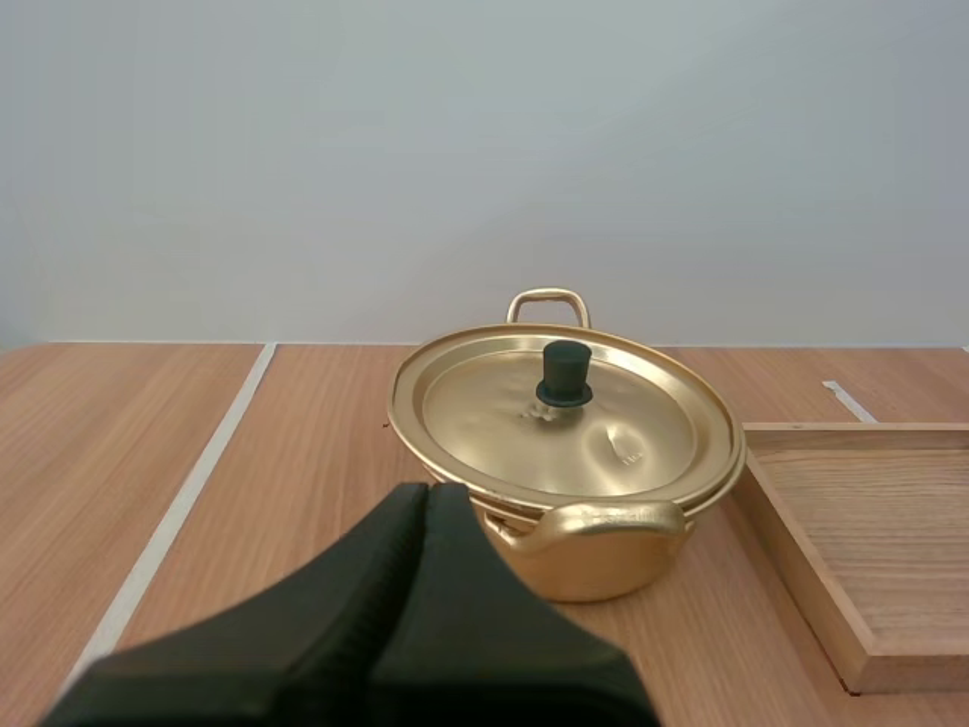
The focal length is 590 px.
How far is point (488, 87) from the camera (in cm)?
39.8
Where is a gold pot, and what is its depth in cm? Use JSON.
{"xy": [591, 447], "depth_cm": 26.0}
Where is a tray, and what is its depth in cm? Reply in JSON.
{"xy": [856, 508], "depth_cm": 32.4}
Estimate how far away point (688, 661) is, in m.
0.249
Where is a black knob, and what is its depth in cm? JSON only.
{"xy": [563, 390], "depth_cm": 28.2}
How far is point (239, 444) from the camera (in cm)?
36.6
